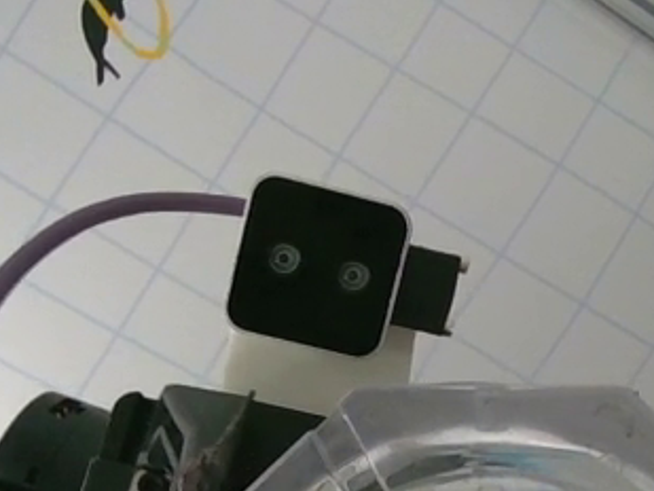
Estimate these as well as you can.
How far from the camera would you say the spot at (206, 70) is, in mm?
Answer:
727 millimeters
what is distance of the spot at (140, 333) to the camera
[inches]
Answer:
28.1 inches
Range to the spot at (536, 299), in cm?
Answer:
70.7 centimeters
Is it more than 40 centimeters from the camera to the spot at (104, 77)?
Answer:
yes
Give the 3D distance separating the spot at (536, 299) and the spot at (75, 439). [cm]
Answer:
49.8 centimeters
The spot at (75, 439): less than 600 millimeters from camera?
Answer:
yes
